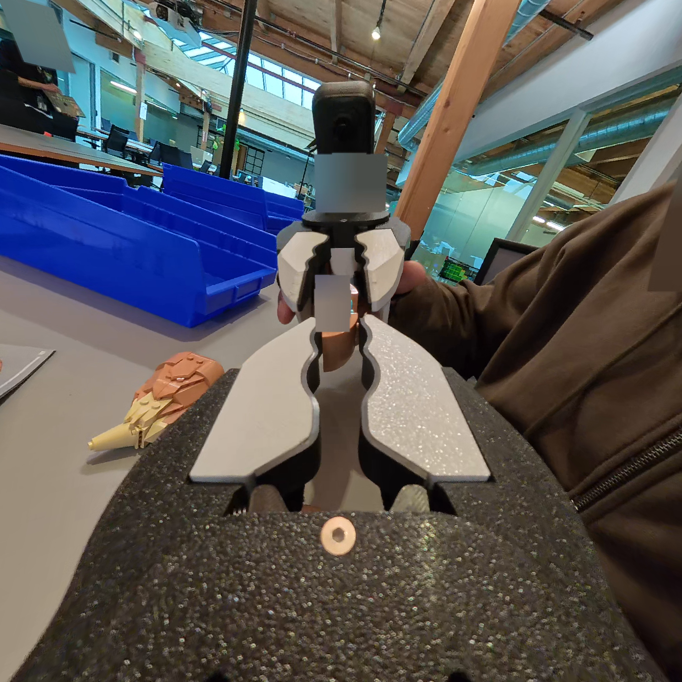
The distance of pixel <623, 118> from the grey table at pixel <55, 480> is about 14 ft.
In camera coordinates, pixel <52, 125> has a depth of 10 ft.
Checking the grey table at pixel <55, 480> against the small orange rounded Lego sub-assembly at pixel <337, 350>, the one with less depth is the small orange rounded Lego sub-assembly.
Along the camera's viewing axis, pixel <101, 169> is 8 ft out.
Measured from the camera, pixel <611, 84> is 7 ft away.
